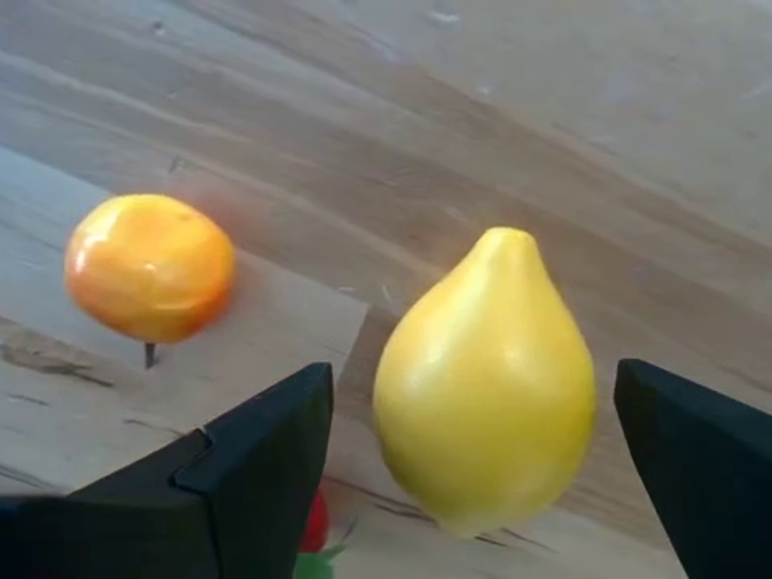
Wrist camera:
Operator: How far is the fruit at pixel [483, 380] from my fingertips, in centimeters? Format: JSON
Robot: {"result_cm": 2.0}
